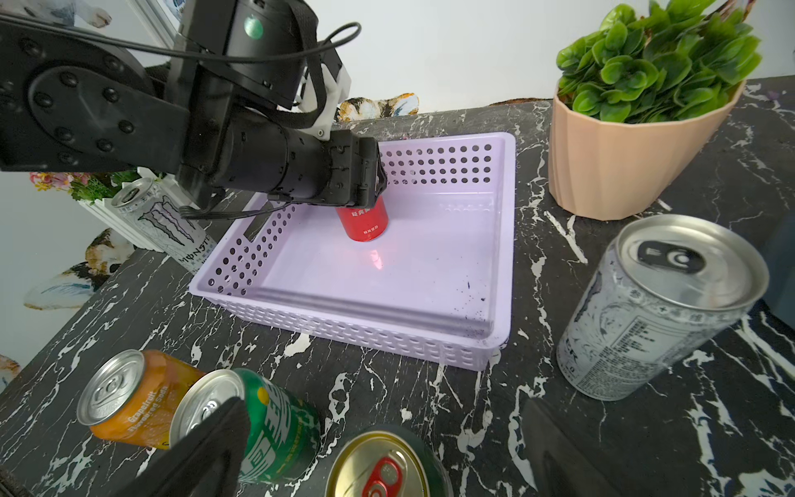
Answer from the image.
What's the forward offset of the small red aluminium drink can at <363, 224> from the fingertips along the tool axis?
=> I'd say 0.287 m.
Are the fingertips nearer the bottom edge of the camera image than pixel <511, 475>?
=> No.
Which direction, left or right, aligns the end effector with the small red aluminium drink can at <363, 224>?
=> From what I can see, left.
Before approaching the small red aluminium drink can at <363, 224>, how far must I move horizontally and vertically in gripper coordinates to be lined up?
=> Move the gripper 0.033 m to the left and 0.048 m down.
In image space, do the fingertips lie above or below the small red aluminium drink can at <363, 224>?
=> The fingertips appear below the small red aluminium drink can at <363, 224> in the image.
